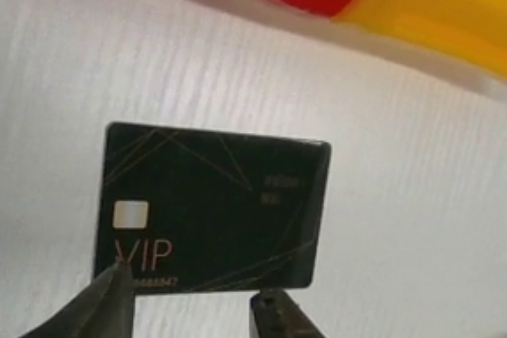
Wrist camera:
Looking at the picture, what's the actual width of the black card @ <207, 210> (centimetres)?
Approximately 5.2 centimetres
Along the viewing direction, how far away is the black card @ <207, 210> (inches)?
Approximately 9.0 inches
